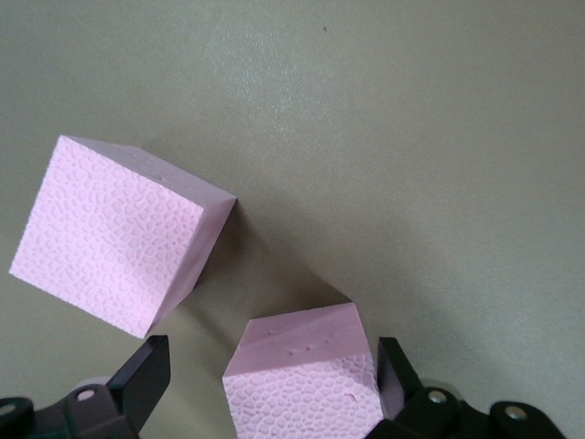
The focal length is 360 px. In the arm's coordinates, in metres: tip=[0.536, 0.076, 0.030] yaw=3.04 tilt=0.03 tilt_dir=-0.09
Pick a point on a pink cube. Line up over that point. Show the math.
Pink cube: pixel (299, 380)
Spot straight below the gripper: (273, 357)
Offset right in the image ≈ 0.013 m
Offset up in the image ≈ 0.003 m
Image right, in the arm's axes = (cos(yaw), sin(yaw)) = (cos(3.04), sin(3.04)) = (-0.995, 0.101)
Image up, in the arm's axes = (-sin(yaw), cos(yaw)) = (-0.101, -0.995)
Move = offset right × image right + offset up × image up = 0.013 × (-0.995, 0.101) + 0.003 × (-0.101, -0.995) = (-0.013, -0.002) m
Goal = tip + move = (0.536, 0.076) + (-0.013, -0.002) = (0.523, 0.074) m
Distance to move = √((-0.013)² + (-0.002)²) = 0.013 m
Lined up before moving (within 0.02 m)? 0.013 < 0.02, so yes
